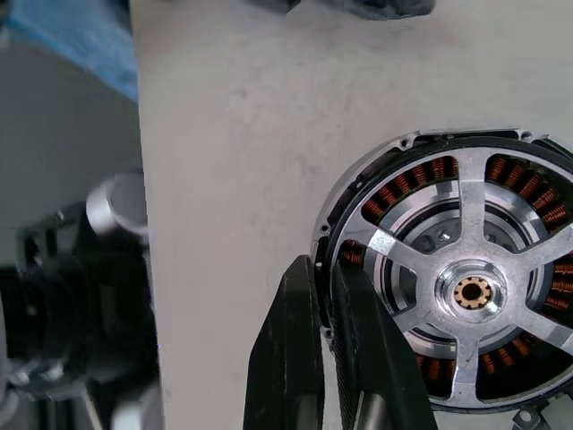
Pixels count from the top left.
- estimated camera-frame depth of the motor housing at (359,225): 3 inches
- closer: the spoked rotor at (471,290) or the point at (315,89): The spoked rotor at (471,290)
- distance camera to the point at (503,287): 3 inches
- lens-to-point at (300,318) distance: 3 inches
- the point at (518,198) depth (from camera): 3 inches
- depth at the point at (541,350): 3 inches
